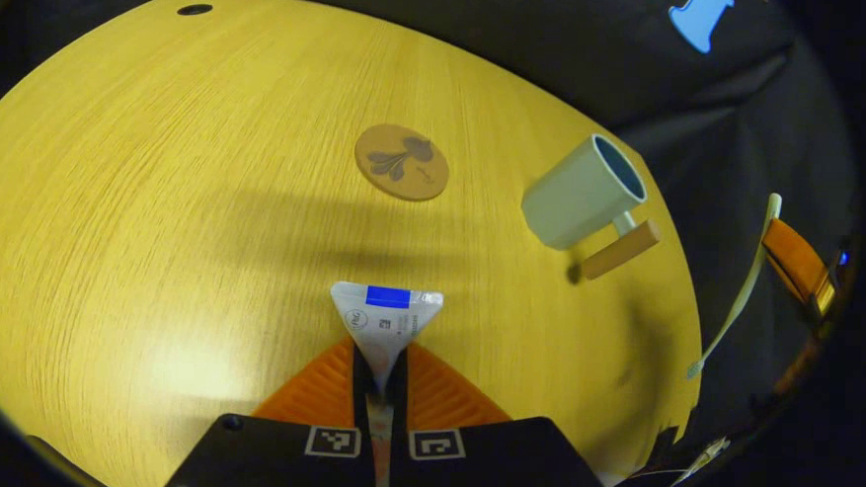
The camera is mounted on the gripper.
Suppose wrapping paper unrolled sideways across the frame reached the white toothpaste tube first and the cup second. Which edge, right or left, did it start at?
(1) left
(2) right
(1) left
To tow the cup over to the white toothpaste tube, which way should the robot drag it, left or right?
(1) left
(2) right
(1) left
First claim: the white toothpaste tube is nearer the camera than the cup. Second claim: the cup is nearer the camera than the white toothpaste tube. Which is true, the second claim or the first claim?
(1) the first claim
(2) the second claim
(1) the first claim
